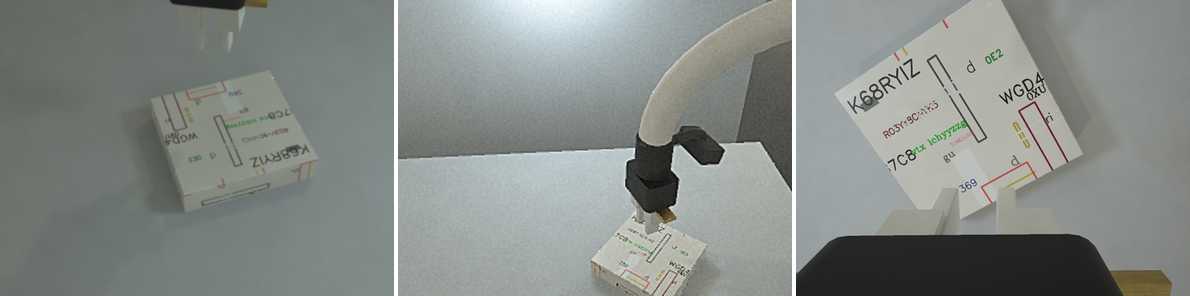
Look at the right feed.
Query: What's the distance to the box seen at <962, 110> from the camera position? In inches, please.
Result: Roughly 8.7 inches
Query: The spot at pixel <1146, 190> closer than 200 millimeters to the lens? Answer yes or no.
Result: No
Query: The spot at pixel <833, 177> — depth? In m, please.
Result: Roughly 0.274 meters
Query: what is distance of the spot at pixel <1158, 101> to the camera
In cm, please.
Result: Roughly 24.6 centimeters
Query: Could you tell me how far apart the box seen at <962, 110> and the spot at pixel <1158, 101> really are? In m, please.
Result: Roughly 0.174 meters
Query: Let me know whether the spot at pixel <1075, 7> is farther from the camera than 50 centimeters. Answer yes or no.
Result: No
